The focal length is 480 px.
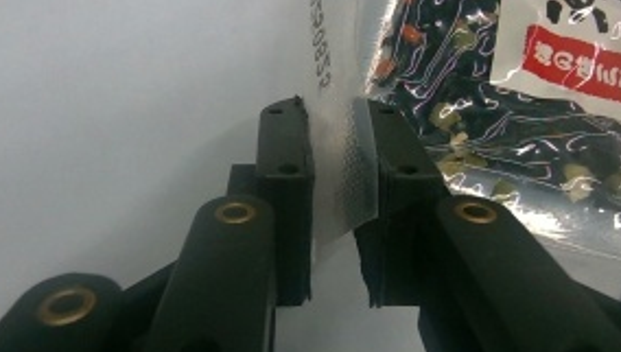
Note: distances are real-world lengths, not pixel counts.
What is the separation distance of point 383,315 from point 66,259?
64 mm

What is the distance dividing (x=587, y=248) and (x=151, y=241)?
0.092 meters

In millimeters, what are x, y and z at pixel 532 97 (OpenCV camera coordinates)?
(53, -19, 115)

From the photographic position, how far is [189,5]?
0.395ft

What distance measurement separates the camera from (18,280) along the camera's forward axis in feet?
0.286

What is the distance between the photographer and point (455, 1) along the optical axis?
12.0 cm

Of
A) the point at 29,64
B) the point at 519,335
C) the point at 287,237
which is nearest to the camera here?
the point at 519,335

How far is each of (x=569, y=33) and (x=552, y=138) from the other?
0.093ft

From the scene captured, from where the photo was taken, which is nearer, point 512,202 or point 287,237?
point 287,237

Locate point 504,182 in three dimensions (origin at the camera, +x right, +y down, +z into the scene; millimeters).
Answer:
(43, 1, 107)

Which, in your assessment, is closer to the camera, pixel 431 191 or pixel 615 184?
pixel 431 191

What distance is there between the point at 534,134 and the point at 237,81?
0.072m

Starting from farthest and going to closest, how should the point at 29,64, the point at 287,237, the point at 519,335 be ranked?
the point at 29,64 → the point at 287,237 → the point at 519,335

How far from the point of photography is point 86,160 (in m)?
0.098

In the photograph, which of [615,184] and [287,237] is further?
[615,184]

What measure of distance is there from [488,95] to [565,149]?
0.021 meters

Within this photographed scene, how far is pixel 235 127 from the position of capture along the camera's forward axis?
0.360ft

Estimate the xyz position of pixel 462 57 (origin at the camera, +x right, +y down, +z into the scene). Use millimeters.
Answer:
(37, -29, 116)

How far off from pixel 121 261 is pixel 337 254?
4.2cm

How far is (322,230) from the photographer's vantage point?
9.1cm

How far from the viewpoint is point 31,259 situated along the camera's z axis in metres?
0.089

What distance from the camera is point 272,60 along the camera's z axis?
12.0 centimetres

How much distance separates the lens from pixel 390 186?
3.02 inches
